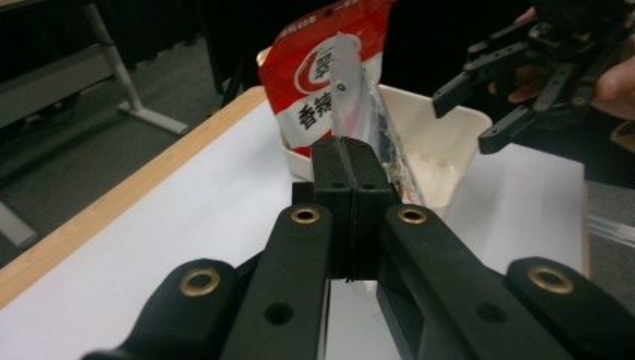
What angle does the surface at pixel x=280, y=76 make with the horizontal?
approx. 75 degrees
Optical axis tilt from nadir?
approx. 46 degrees
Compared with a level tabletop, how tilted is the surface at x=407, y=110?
approx. 87 degrees
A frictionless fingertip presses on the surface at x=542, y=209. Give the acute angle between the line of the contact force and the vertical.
approx. 0 degrees
